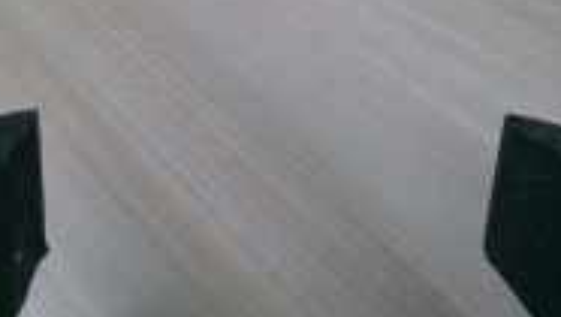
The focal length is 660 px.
From where the camera sits, does the surface at (532, 240) lie nearer than the surface at (381, 95)? Write 1 for yes and 0 for no. -> 1
Estimate depth: the surface at (52, 209). (Unit: inches) No need to be exact. -> roughly 5 inches
The surface at (167, 167) — depth in inches? No need to be exact. -> roughly 5 inches
How far are the surface at (532, 240) and the surface at (381, 95) from each other in inches? No need to be exact. -> roughly 2 inches
Guess how far the surface at (372, 13) is from the lens. (Unit: inches) No need to be exact. -> roughly 6 inches
